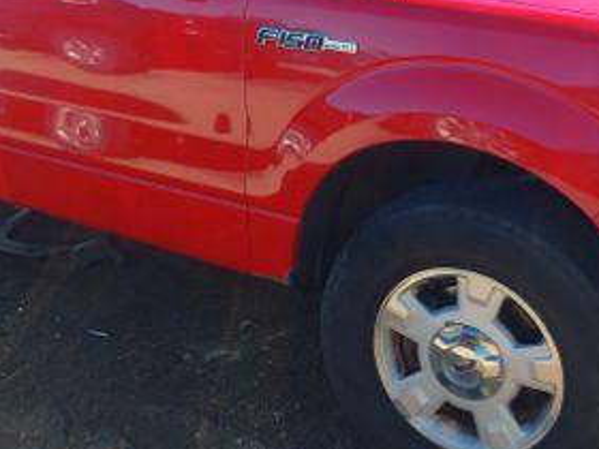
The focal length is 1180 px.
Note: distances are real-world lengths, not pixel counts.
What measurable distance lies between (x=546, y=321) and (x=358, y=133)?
658mm

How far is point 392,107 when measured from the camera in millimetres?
2875

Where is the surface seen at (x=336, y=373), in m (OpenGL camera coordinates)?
(0.10, -0.40, -3.24)

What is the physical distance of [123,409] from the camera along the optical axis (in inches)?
147

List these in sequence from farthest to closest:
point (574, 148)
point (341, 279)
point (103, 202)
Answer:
point (103, 202), point (341, 279), point (574, 148)

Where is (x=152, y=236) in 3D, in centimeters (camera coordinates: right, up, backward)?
(-46, -3, -371)

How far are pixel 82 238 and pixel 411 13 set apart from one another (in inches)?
99.5

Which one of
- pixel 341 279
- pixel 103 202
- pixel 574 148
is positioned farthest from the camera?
pixel 103 202

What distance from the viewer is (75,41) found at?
3.59 metres

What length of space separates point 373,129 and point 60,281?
2.18m

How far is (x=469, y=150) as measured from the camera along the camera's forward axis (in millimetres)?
3045

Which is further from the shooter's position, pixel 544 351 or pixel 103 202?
pixel 103 202

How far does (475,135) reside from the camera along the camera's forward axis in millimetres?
2758

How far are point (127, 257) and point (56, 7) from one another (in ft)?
5.03

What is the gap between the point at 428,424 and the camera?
3.13m

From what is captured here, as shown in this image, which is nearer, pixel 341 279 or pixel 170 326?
pixel 341 279

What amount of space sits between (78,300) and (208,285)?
501mm

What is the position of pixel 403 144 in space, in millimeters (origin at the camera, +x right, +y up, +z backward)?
(268, 207, -3033)

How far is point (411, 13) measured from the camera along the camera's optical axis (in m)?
2.84

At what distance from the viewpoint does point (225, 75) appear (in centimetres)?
324

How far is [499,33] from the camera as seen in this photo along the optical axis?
8.88 ft

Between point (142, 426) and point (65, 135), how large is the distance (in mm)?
948

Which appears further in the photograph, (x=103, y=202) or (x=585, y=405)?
(x=103, y=202)
